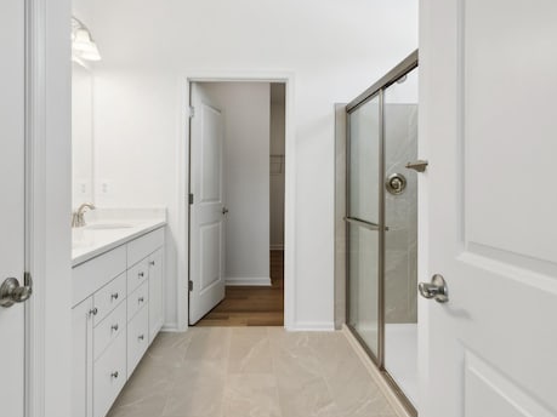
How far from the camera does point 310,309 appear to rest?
2750mm

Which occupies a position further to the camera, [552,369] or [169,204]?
[169,204]

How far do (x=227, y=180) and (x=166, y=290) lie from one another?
181 centimetres

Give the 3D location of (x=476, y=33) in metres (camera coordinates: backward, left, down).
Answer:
(-0.75, -0.39, -0.35)

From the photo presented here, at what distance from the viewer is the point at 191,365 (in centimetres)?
213

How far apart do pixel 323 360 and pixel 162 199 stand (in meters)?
1.60

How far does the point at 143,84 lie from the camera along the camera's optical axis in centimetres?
261

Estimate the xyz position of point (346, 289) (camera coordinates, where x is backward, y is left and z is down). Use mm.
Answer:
(-2781, -510, 618)

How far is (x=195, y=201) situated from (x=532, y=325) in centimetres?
247

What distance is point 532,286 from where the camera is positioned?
62 cm

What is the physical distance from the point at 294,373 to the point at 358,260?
916mm

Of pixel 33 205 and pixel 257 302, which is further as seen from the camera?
pixel 257 302

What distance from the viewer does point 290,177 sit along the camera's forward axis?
2.71 m

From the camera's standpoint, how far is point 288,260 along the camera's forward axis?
2711mm

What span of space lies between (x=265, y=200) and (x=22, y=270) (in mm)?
3446

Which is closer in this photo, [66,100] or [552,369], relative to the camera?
[552,369]

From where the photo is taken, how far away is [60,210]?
3.13ft

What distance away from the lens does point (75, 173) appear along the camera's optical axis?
7.64 feet

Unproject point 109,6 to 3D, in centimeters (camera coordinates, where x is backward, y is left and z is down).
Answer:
(-255, 125, -149)

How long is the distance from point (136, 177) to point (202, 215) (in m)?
0.61

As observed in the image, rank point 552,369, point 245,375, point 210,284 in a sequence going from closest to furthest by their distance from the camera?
1. point 552,369
2. point 245,375
3. point 210,284

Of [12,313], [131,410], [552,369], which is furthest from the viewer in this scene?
[131,410]

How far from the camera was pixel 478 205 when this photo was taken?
76 cm
